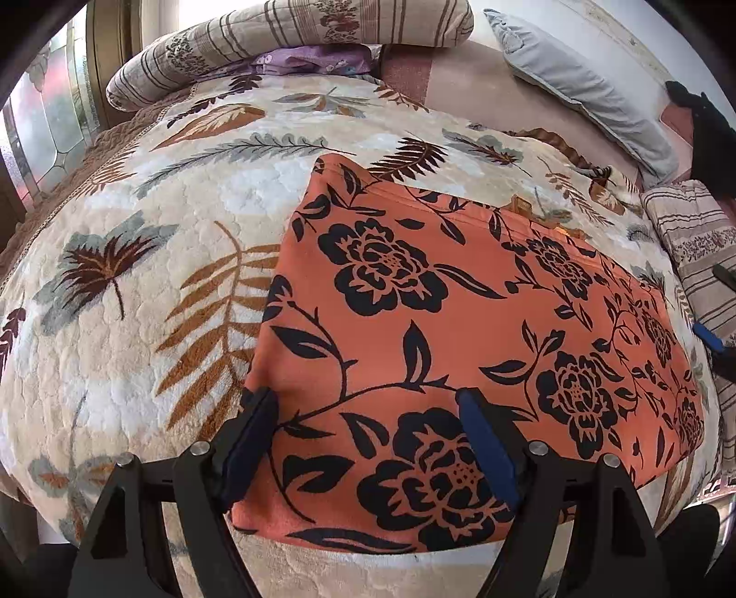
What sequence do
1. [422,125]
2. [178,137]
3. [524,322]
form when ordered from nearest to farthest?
[524,322] < [178,137] < [422,125]

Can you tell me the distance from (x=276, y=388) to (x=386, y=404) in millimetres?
49

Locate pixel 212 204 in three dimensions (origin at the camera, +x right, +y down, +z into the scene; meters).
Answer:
(-0.133, -0.096, 0.204)

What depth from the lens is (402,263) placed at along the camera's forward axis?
17.1 centimetres

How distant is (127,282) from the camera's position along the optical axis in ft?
0.494

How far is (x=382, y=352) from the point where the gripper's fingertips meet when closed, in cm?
2.0

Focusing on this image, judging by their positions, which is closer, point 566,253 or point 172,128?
point 566,253

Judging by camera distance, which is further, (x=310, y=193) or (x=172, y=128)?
(x=172, y=128)

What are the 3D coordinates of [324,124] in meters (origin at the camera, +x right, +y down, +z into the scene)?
(-0.056, -0.253, 0.308)

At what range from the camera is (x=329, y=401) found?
11.8cm

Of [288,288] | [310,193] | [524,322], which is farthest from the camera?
[310,193]

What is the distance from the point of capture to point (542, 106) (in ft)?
1.283

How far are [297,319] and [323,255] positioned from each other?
0.045 meters

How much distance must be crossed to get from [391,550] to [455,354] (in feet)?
0.332

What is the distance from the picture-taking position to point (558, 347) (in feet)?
0.515

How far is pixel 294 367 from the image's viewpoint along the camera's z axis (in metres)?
0.121

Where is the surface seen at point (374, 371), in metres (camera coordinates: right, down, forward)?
(0.004, 0.026, 0.129)

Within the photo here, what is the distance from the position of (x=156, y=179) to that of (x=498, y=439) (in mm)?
364

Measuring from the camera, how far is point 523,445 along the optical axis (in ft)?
0.237

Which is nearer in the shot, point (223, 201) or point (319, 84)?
point (223, 201)

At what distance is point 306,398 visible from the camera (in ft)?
0.381

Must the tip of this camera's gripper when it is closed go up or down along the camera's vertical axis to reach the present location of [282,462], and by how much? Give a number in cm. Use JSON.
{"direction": "down", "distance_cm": 2.4}

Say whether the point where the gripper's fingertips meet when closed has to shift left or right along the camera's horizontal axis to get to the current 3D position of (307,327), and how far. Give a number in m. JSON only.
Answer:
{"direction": "left", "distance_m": 0.028}

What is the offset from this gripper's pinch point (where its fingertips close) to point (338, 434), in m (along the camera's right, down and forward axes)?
(-0.012, 0.015, -0.020)

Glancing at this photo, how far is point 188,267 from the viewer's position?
16.6 cm

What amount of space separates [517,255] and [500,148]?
0.323 m

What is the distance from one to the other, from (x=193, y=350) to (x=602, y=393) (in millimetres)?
263
